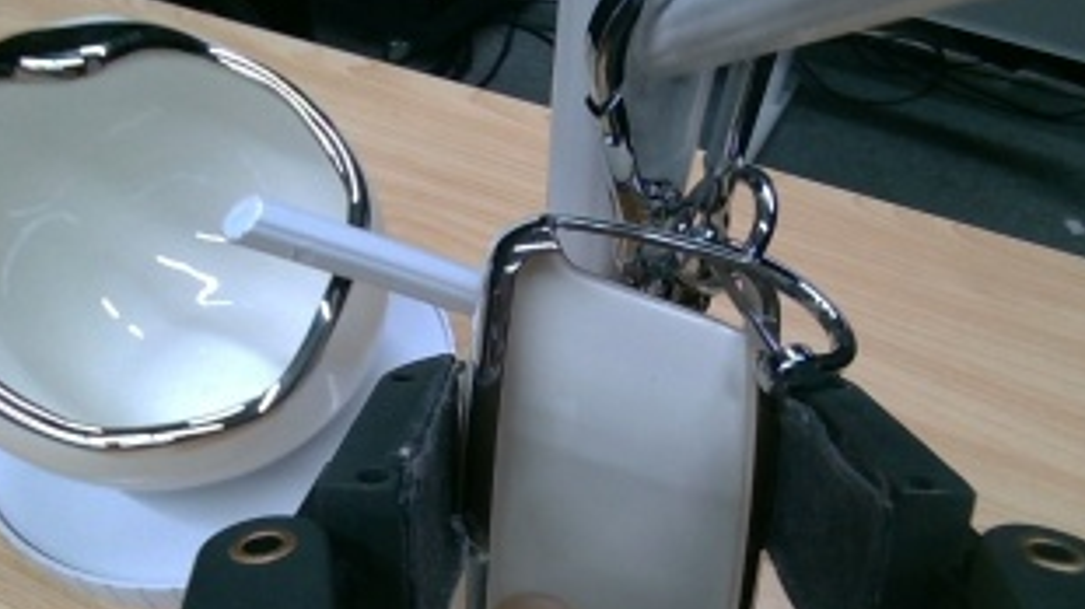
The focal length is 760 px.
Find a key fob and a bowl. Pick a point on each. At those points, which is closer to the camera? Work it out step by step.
Key fob: at (614, 393), depth ≈ 8.9 cm
Bowl: at (145, 351), depth ≈ 26.0 cm
Comparison: 8.9 < 26.0
Closer to the camera: key fob
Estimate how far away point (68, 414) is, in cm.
22.3
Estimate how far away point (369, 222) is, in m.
0.214
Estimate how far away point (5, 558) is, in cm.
24.5
